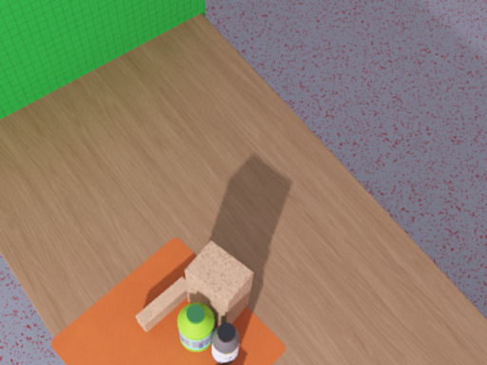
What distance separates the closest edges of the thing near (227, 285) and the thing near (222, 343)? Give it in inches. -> approx. 0.6 inches
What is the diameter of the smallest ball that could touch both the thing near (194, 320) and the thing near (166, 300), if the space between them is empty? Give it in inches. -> approx. 1.3 inches
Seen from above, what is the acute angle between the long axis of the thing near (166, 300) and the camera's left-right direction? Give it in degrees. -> approx. 43 degrees
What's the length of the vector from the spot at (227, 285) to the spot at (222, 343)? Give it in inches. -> approx. 3.8 inches
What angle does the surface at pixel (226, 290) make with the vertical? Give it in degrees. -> approx. 90 degrees
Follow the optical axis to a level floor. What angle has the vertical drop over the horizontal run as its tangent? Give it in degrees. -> approx. 62 degrees
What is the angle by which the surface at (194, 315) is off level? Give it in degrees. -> approx. 1 degree
